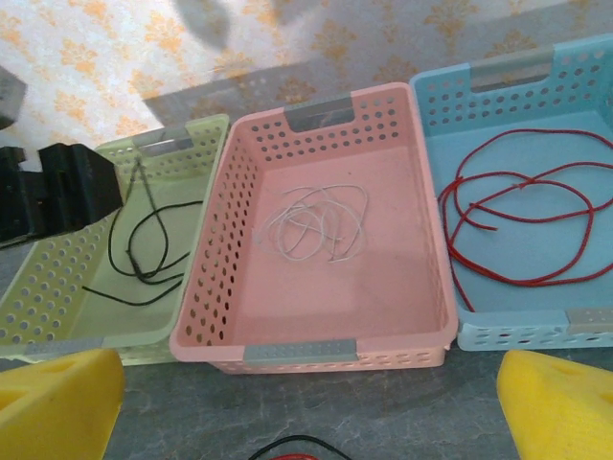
Drag the blue basket located at (469, 103) horizontally toward the nearest side edge of the frame. Which of its sides is at the front, right or left?

Right

Would a small pan to the left move the green basket located at (50, 318) closer to the edge of the picture?

No

